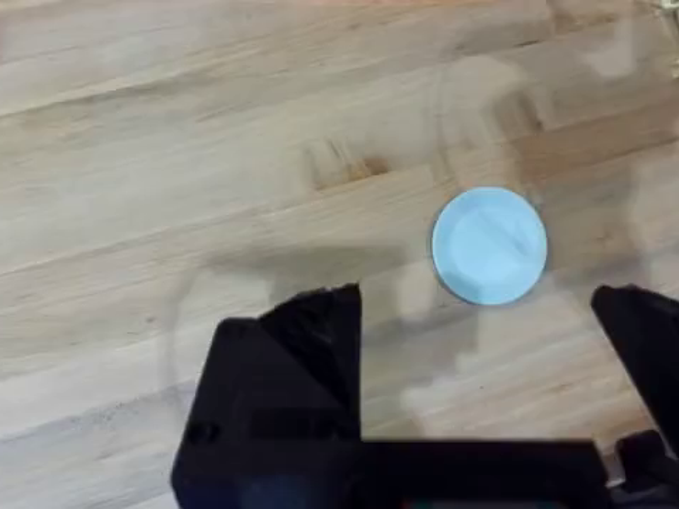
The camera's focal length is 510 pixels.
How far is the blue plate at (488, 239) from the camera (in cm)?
49.7
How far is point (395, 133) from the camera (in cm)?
50.2
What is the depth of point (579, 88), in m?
0.53
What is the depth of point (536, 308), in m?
0.51
